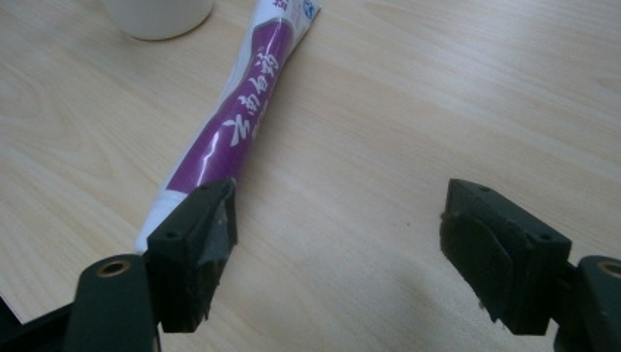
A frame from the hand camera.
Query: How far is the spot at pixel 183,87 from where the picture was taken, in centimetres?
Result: 19.2cm
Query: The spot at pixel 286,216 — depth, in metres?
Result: 0.144m
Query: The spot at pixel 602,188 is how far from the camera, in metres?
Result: 0.141m
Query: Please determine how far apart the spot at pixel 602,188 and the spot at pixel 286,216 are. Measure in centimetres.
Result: 14.1cm
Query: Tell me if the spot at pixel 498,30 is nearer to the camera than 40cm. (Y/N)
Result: Y
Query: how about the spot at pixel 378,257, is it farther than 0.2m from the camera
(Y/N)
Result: N
